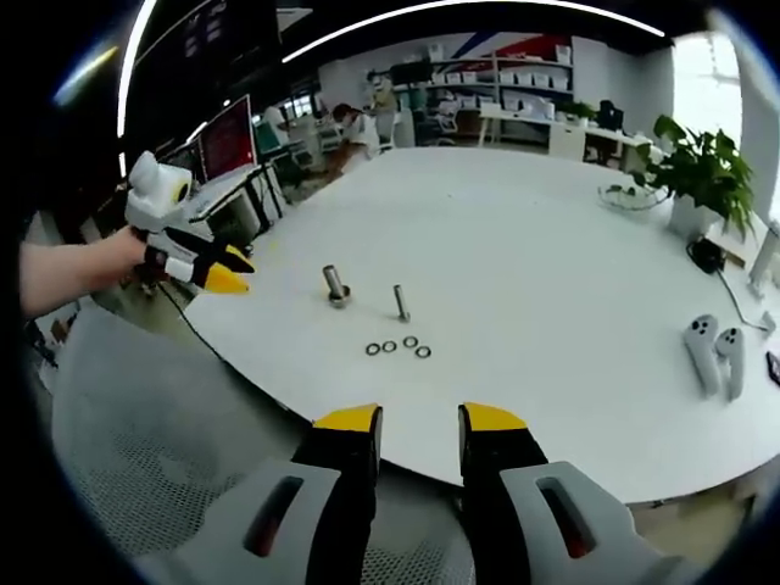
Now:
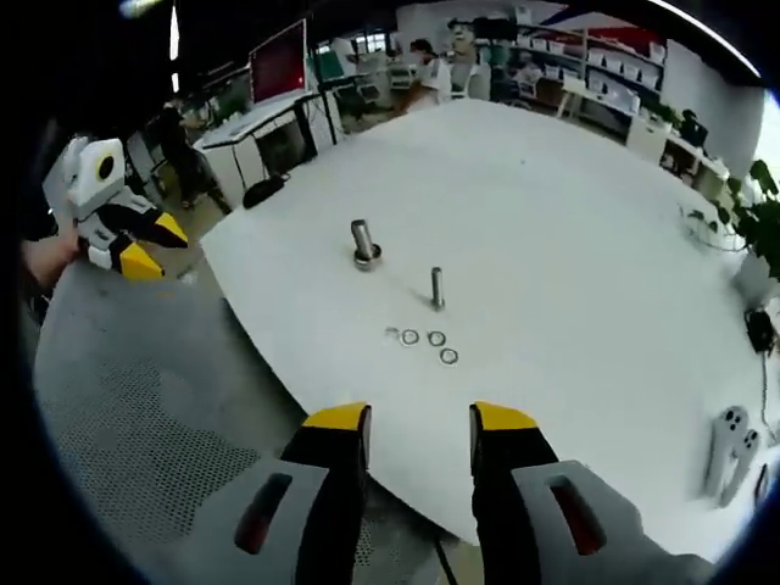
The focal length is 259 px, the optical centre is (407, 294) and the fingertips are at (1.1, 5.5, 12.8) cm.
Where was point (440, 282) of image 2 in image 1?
[403, 297]
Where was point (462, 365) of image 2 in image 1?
[435, 355]
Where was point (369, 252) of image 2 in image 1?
[341, 292]
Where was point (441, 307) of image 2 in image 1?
[408, 318]
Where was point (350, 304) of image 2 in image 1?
[333, 335]
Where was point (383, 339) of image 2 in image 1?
[365, 354]
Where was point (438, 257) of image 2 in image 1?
[397, 278]
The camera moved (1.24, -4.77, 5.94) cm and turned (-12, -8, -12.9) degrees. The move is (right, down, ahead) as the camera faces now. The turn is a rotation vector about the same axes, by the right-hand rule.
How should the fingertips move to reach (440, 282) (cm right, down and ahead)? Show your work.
Match in image 1: (403, 297)
Lens distortion: small
With the camera's turn undone = (403, 297) rotated by (12, 8, 12.9) degrees = (445, 245)
Disparity in y = 245 - 282 = -37 px
Pixels from centre = 245 - 294 = -49 px
Depth = (focal length * move down - pixels from centre * move ahead) / disparity = (259 * (-4.77) - (-49) * 5.94) / (-37) = (-1235.43 - (-291.06)) / (-37) = -944.37 / (-37) = 25.5 cm
Right of the camera = (x - centre x) * depth / focal length = (440 - 407) * 25.5 / 259 = 3.2 cm
Down from the camera = (y - centre y) * depth / focal length = (282 - 294) * 25.5 / 259 = -1.2 cm
From the fingertips = (right, down, depth) - fingertips = (3.2, -1.2, 25.5) - (1.1, 5.5, 12.8) = (2.1, -6.7, 12.7) cm
Between the fingers? no
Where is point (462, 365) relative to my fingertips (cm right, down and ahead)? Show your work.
Match in image 1: (435, 355)
Lens distortion: small
With the camera's turn undone = (435, 355) rotated by (12, 8, 12.9) degrees = (462, 309)
Disparity in y = 309 - 365 = -56 px
Pixels from centre = 309 - 294 = 15 px
Depth = (focal length * move down - pixels from centre * move ahead) / disparity = (259 * (-4.77) - 15 * 5.94) / (-56) = (-1235.43 - 89.1) / (-56) = -1324.53 / (-56) = 23.7 cm
Right of the camera ~ 5.3 cm
Down from the camera ~ 6.8 cm
From the fingertips = (right, down, depth) - fingertips = (5.3, 6.8, 23.7) - (1.1, 5.5, 12.8) = (4.2, 1.3, 10.9) cm
Between the fingers? no
